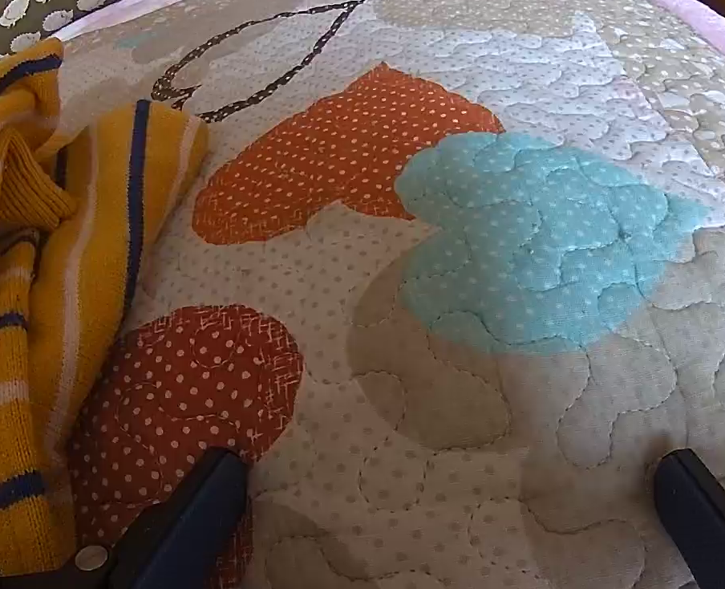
- Give me the direct distance from the point at 113,319 to the point at 192,245. (in centimetres) Just the number.
= 4.0
- How far away from the viewer does the point at 268,557 sit? (in centimetres) Just the number.
= 9.4
- How far back is the point at 192,245 relative to the point at 100,412, as seen by the camera? (in centimetres) Just the number.
= 3.5
- Of the point at 718,115 and the point at 113,319, which sits deeper in the scene?
= point at 718,115
